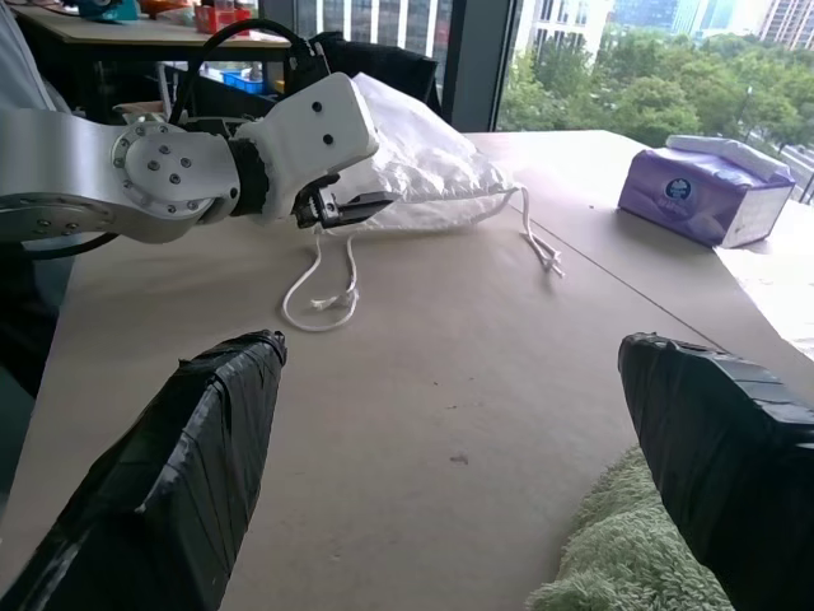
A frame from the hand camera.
Quick check: width of the purple tissue pack, in inches? Answer in JSON. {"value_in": 5.5}
